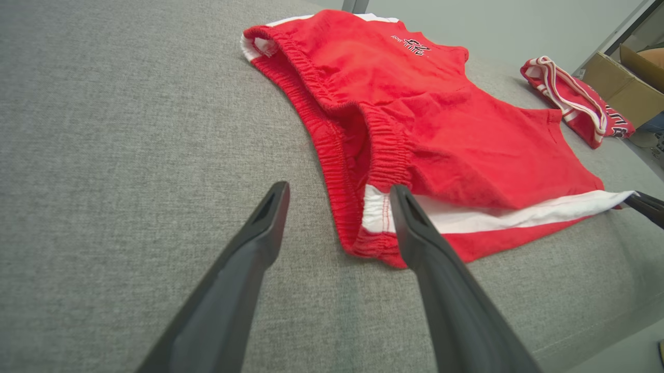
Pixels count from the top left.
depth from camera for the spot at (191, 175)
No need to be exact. 13 cm
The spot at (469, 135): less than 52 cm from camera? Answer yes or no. Yes
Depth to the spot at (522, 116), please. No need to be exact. 25 cm
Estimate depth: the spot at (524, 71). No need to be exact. 36 cm
